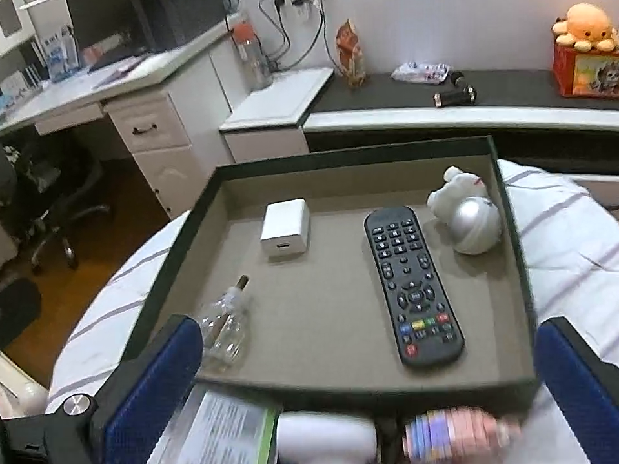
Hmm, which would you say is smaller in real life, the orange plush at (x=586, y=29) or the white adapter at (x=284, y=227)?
white adapter
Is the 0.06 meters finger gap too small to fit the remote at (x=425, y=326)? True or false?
false
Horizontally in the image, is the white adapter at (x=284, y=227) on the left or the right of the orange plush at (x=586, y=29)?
left
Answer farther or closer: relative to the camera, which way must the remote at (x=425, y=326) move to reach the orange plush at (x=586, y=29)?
farther
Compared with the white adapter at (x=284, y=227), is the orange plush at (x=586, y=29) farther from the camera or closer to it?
farther
